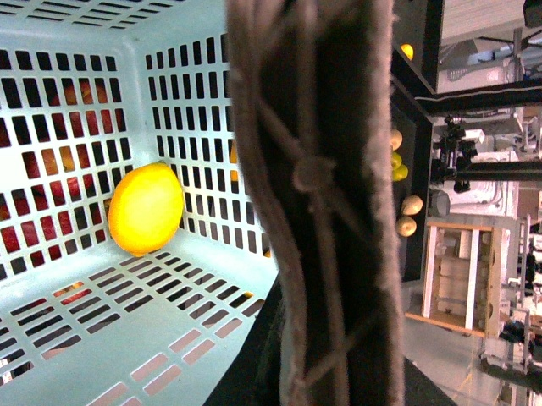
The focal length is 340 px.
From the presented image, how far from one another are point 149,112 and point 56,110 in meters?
0.076

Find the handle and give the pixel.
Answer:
[314,169]

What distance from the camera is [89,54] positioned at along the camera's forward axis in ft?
0.905

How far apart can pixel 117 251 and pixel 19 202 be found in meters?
0.093

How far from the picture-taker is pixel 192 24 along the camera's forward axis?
25.8cm

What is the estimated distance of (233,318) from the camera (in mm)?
246

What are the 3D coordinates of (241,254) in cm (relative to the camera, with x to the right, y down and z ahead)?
(-2.7, 4.3, 31.4)

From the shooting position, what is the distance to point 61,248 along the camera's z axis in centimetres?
29.1

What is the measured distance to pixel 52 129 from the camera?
26.5 cm

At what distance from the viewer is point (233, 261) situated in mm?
314

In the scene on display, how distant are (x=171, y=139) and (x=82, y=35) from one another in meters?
0.112

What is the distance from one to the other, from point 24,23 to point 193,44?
0.118m

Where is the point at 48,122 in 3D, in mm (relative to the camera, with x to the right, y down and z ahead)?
(-173, -67, 261)

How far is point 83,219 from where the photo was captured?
309 mm

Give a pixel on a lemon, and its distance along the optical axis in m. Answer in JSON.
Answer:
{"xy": [146, 209], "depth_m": 0.309}

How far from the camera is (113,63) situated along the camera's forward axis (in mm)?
291
